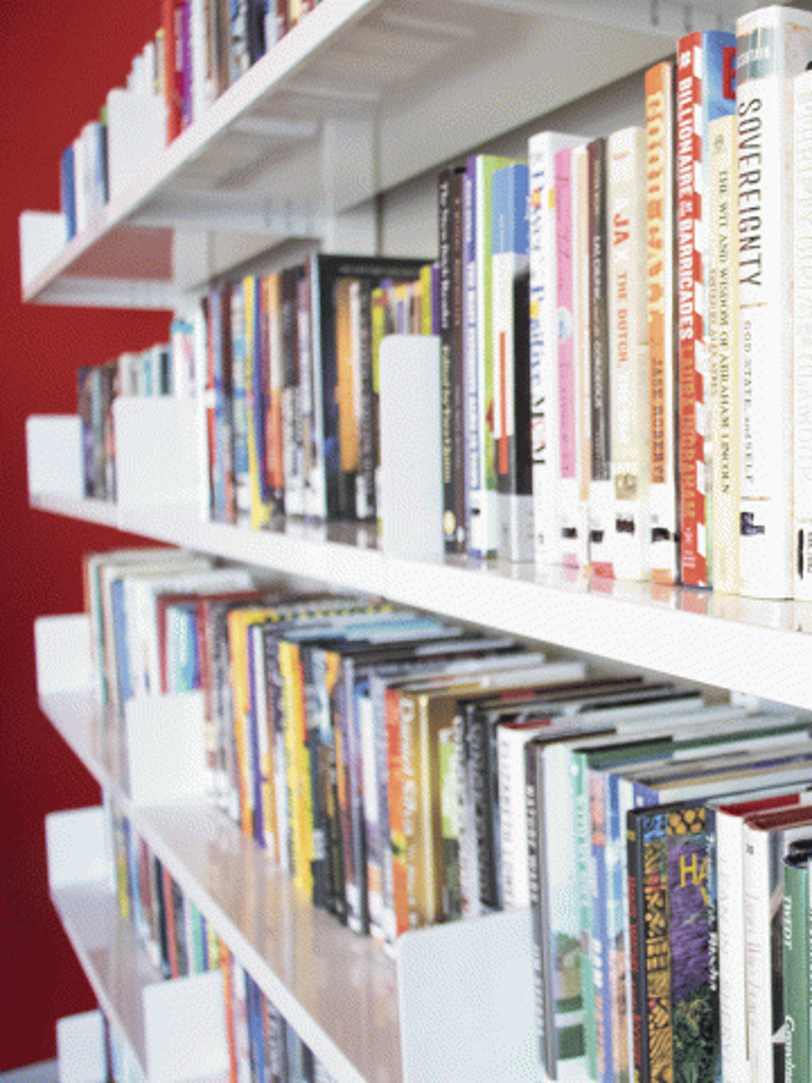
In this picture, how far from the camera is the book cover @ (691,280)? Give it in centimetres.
74.5 centimetres
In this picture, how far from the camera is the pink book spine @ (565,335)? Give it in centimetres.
83.4 centimetres
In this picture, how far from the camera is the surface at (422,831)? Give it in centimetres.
106.6 centimetres
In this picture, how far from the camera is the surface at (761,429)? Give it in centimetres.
71.0 centimetres
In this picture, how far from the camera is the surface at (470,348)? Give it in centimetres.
92.0 centimetres
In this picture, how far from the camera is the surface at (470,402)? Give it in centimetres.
92.5 centimetres
